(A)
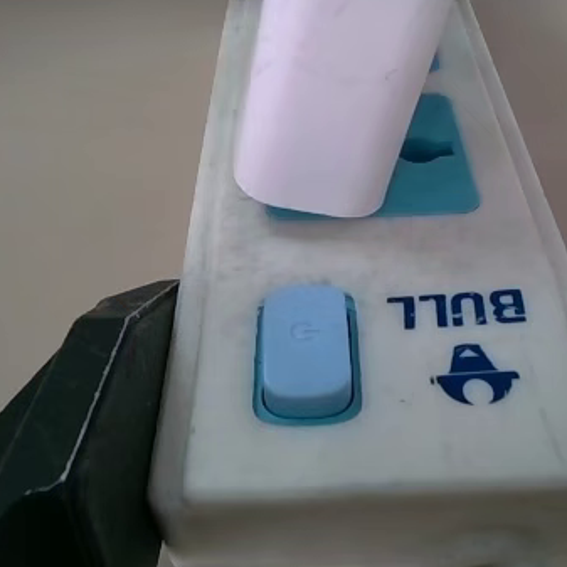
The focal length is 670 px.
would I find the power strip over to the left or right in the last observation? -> Right
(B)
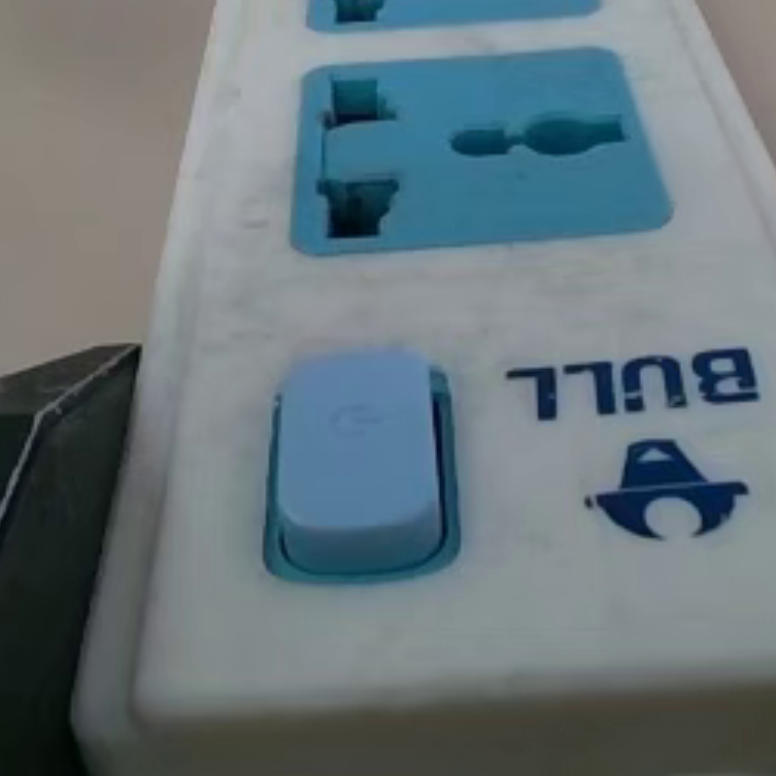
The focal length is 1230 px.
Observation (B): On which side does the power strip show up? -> Right
